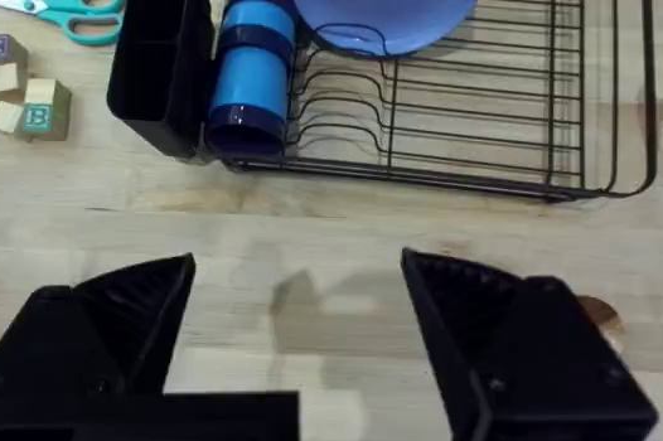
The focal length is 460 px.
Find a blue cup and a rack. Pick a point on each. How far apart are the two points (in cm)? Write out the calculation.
Blue cup: pixel (248, 139), depth: about 45.6 cm
Rack: pixel (492, 114), depth: about 49.4 cm
Difference across the image: about 25.9 cm
Depth difference = 49.4 - 45.6 = 3.8 cm
Distance = sqrt(difference across the image^2 + depth difference^2) = sqrt(25.9^2 + 3.8^2) = 26.2 cm
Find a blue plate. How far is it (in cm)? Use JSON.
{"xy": [374, 27], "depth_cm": 47.2}
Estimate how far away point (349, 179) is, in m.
0.487
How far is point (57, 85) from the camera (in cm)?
49.4
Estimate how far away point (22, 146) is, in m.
0.510
